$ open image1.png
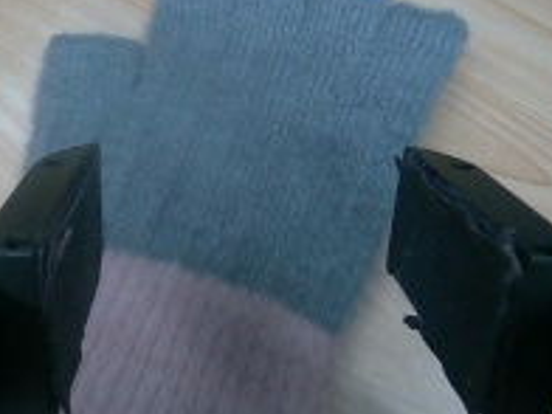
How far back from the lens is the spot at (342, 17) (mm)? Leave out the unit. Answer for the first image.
180
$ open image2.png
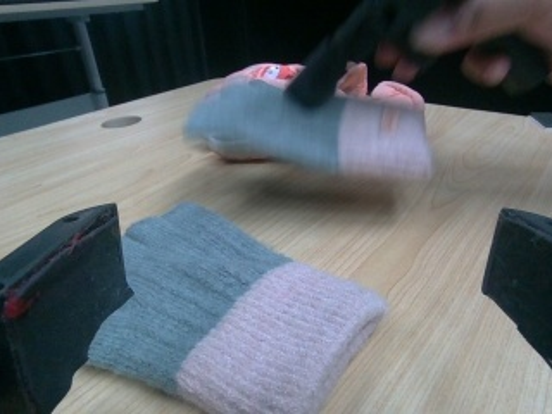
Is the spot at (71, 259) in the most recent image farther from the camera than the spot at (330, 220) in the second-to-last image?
No
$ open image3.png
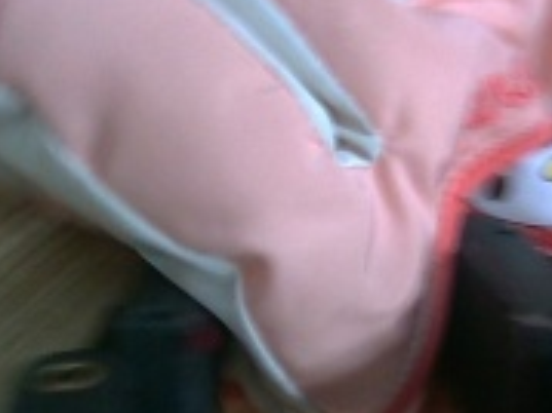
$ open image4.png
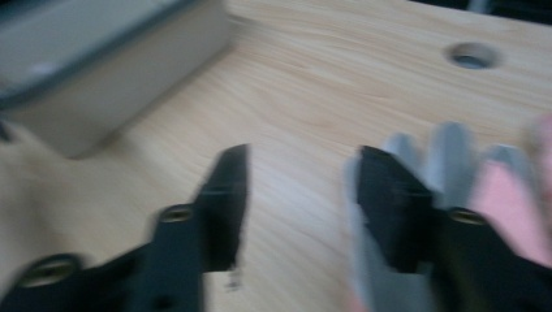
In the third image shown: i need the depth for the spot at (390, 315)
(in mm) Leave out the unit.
86
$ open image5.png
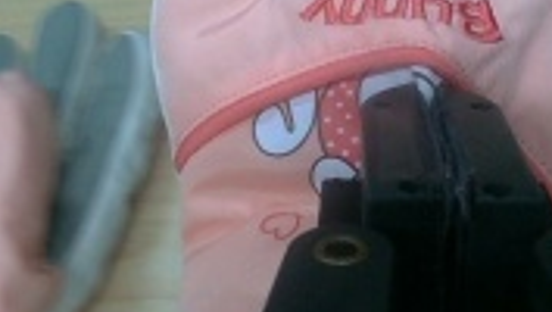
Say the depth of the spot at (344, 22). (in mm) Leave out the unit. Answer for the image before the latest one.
372
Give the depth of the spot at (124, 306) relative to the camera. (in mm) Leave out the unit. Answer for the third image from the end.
82
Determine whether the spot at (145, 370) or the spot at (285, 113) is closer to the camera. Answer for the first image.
spot at (145, 370)
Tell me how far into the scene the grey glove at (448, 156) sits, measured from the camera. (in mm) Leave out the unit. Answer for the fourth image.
201
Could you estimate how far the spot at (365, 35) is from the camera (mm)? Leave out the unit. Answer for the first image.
177
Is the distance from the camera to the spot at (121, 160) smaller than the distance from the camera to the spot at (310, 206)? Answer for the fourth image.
No
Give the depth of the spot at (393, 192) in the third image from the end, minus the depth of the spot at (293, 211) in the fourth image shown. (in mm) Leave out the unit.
-129
